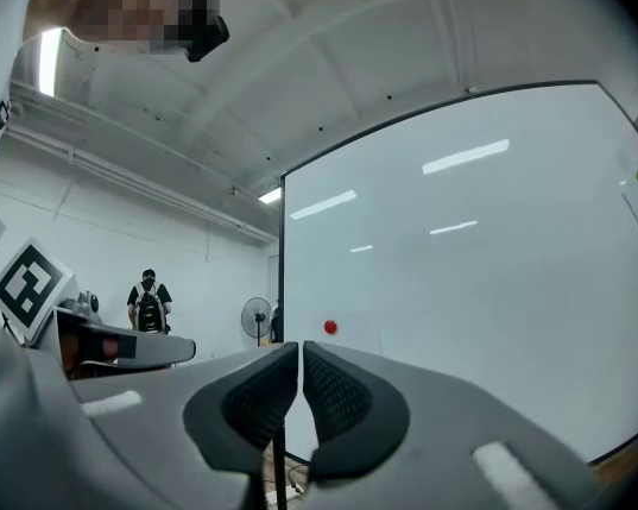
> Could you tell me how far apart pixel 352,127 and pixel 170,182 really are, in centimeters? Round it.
293 cm.
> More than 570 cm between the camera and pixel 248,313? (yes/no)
No.
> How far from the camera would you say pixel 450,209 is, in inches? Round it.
12 in.
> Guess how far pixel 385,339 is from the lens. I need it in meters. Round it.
0.31 m.
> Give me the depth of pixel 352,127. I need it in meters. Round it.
2.42 m.
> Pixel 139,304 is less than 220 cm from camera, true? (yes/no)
Yes.
